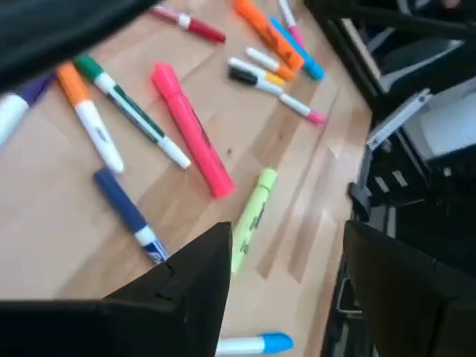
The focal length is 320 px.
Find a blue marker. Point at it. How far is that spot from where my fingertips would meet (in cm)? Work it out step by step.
Where the fingertips would meet: at (291, 237), depth: about 11.0 cm
Blue marker: at (313, 68), depth: about 47.8 cm
Forward = object depth - fingertip depth = 47.8 - 11.0 = 36.8 cm
Right of the fingertips: about 6.7 cm
Down from the fingertips: about -18.7 cm
Total distance = sqrt(forward^2 + right^2 + down^2) = sqrt(36.8^2 + 6.7^2 + (-18.7)^2) = 41.8 cm
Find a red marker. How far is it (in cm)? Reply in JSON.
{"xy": [190, 23], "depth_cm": 31.1}
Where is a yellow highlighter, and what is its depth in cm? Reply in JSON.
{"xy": [247, 223], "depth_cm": 27.5}
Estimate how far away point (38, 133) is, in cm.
19.1
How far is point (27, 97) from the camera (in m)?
0.183
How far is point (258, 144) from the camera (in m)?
0.345
